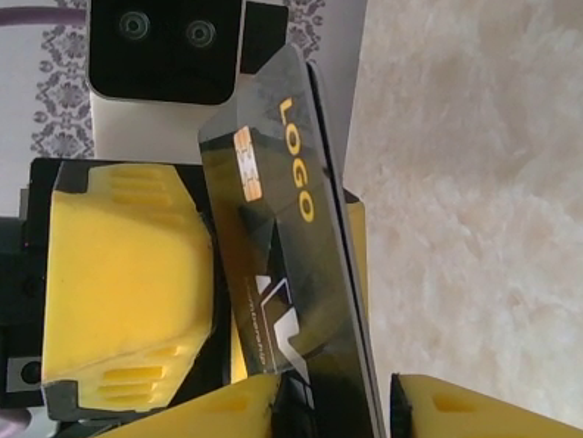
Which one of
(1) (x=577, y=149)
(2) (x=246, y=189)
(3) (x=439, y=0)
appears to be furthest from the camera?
(3) (x=439, y=0)

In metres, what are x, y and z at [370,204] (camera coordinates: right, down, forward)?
(0.091, -0.017, 0.661)

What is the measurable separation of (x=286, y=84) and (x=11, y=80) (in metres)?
0.70

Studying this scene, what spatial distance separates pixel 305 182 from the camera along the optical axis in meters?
0.08

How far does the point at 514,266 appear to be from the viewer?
0.41 m

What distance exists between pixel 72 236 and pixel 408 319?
485 millimetres

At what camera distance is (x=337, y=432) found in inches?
3.29

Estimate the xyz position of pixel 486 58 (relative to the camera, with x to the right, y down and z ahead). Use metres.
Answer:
(0.162, -0.133, 0.462)

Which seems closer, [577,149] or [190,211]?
[190,211]

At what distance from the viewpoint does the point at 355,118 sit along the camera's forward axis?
72.5cm

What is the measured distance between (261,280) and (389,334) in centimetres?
51.4

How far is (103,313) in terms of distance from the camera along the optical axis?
10.1cm

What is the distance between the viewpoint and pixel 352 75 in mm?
789

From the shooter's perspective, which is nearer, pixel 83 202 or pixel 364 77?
pixel 83 202

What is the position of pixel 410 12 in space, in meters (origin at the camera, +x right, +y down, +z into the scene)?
(0.127, -0.221, 0.600)

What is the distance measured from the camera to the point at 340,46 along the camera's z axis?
2.563 ft

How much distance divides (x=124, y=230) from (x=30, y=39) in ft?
2.22

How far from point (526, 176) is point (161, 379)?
1.162ft

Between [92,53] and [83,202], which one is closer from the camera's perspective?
[83,202]

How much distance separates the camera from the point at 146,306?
0.325ft

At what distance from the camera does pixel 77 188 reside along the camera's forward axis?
0.12 metres

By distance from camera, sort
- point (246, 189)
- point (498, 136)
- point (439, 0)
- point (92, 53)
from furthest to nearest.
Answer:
point (439, 0)
point (498, 136)
point (92, 53)
point (246, 189)

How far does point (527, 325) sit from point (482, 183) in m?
0.12
